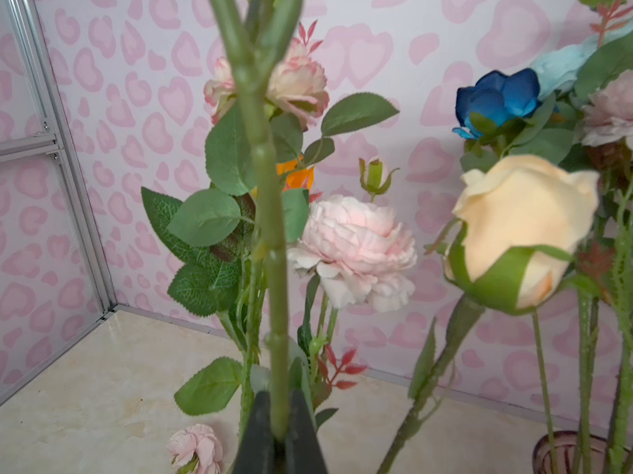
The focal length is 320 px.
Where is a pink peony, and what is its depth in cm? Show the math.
Pixel: (360, 249)
Endpoints: (348, 304), (356, 200)
Span in the image = √((356 − 348)² + (304 − 200)²) = 104 px
Physical span ≈ 5.3 cm
Depth = focal length × physical span ÷ span in the image = 320 × 5.3 ÷ 104 = 16.3 cm
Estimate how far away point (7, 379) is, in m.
0.660
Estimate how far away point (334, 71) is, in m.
0.469
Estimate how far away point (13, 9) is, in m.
0.589
